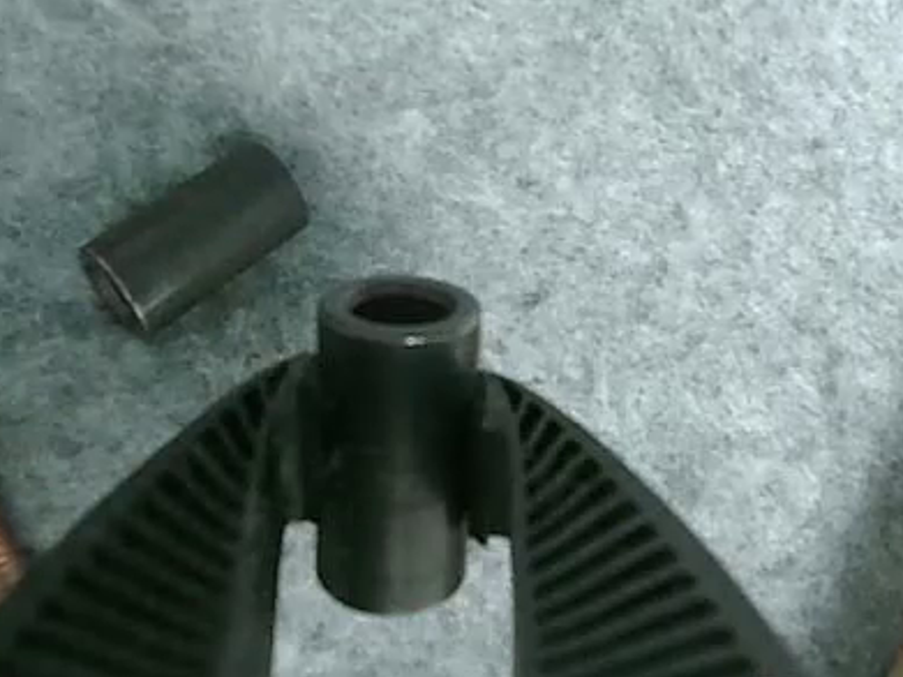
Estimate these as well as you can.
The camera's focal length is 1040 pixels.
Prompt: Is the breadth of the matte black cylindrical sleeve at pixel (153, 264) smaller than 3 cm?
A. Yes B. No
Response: A. Yes

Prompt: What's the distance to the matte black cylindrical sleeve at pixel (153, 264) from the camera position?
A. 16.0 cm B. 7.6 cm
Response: A. 16.0 cm

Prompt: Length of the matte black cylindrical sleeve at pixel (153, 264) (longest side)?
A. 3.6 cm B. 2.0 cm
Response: A. 3.6 cm

